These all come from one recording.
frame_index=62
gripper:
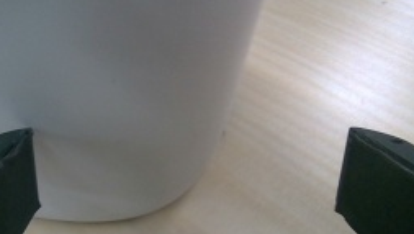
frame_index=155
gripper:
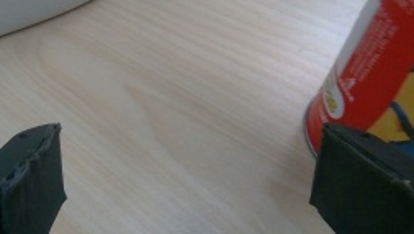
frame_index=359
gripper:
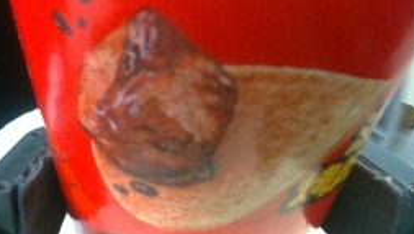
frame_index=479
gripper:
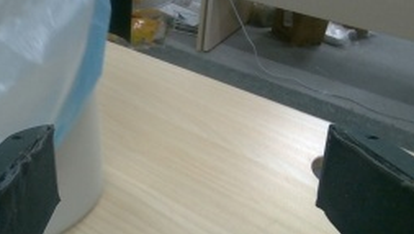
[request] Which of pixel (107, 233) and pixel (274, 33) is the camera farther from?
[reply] pixel (274, 33)
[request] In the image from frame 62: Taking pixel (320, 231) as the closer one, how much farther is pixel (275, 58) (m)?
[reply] roughly 0.070 metres
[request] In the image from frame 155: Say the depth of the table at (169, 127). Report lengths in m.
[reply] roughly 0.177 metres
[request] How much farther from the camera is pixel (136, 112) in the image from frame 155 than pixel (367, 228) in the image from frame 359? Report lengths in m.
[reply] 0.098 metres
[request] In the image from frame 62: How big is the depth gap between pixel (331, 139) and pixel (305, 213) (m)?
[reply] roughly 0.029 metres
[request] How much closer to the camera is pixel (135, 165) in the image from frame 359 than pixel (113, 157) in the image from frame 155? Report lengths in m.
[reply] 0.109 metres
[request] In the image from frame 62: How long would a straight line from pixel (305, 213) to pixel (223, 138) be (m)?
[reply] roughly 0.051 metres
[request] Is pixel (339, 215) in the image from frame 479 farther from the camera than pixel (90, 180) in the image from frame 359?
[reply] yes
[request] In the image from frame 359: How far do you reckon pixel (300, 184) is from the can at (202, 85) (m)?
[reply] roughly 0.028 metres
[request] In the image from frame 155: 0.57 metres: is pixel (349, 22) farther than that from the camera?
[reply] no
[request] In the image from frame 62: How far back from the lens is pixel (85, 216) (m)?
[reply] roughly 0.142 metres
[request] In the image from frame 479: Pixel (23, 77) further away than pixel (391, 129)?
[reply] no
